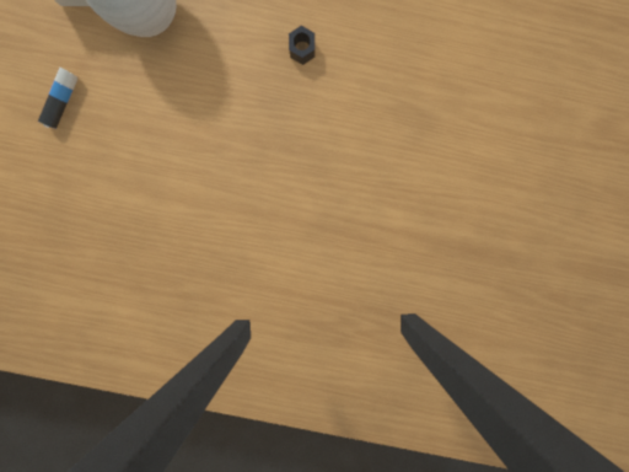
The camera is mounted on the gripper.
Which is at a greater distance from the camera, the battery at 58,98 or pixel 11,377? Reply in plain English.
Given the battery at 58,98 and pixel 11,377, the farther one from the lens is pixel 11,377.
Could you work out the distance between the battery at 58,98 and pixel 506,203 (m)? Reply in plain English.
The distance from the battery at 58,98 to pixel 506,203 is 0.356 m.
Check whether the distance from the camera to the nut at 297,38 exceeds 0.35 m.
no
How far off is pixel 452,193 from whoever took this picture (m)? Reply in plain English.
The estimated depth of pixel 452,193 from the camera is 0.203 m.
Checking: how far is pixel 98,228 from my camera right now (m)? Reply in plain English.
Along the camera's viewing axis, pixel 98,228 is 0.207 m out.
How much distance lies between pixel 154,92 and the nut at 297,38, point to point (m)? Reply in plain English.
The distance of pixel 154,92 from the nut at 297,38 is about 0.119 m.
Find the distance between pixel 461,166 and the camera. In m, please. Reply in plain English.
The camera depth at pixel 461,166 is 0.201 m.
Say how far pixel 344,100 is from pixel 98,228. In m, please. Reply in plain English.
Straight-line distance, pixel 344,100 to pixel 98,228: 0.224 m.
